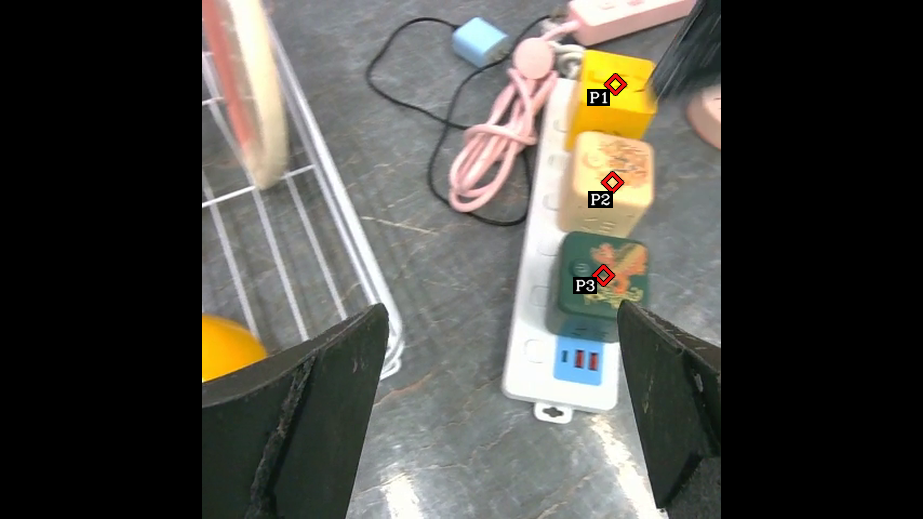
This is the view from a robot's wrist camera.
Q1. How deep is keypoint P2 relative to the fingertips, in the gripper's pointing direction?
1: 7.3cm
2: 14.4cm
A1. 2

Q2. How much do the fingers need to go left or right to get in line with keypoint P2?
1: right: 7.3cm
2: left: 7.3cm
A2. 1

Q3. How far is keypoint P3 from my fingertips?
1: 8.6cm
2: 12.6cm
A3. 2

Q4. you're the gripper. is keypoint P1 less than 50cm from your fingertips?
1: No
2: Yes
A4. 2

